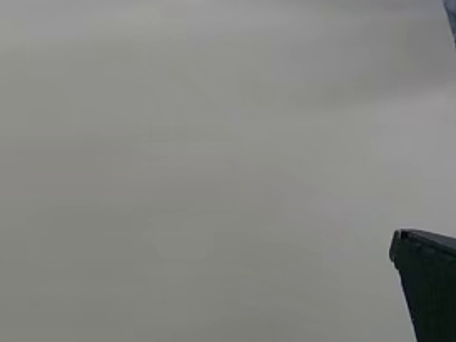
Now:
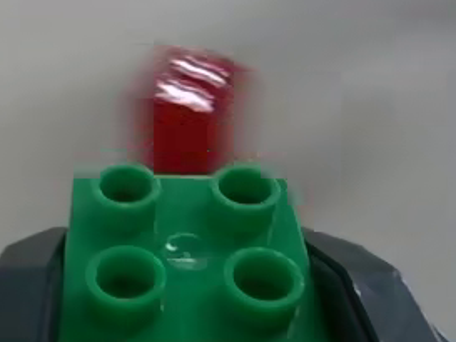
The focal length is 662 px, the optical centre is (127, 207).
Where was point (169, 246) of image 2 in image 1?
moved
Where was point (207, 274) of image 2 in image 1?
moved
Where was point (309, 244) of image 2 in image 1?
on the gripper
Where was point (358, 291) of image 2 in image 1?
on the gripper
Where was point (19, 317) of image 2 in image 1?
on the gripper
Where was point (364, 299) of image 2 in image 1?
on the gripper
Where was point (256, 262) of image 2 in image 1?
on the gripper
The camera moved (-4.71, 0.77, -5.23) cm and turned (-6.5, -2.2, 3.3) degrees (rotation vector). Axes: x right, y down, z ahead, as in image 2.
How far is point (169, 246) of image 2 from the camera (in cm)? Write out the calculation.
Same point in image 1: it moved, so can't triangulate
Depth by eye ≈ 8.1 cm
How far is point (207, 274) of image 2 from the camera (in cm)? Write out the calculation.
Same point in image 1: it moved, so can't triangulate
Depth by eye ≈ 7.8 cm
